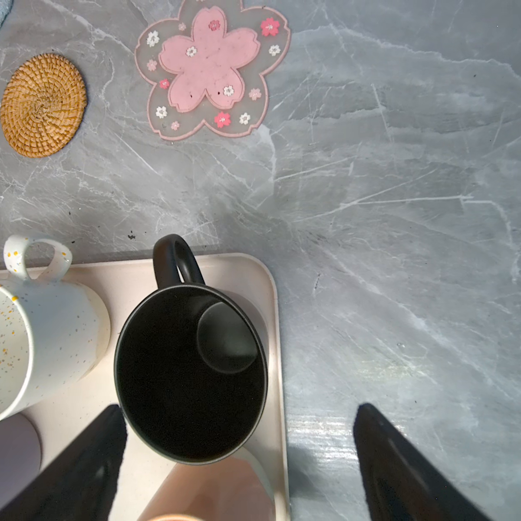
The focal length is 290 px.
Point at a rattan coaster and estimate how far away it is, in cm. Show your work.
Location: (44, 96)
Edge pixels: (19, 153), (66, 59)
Span in pixels = √((66 - 19)² + (153 - 59)²) = 105 px
True span ≈ 10.7 cm
Depth = focal length × true span / span in pixels = 290 × 10.7 / 105 = 29.6 cm
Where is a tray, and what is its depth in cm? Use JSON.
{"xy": [123, 281], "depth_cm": 28.0}
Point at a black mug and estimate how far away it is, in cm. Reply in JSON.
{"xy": [192, 377], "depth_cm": 22.9}
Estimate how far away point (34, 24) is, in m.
0.33
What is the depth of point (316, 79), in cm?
26.2
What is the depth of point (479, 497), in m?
0.21
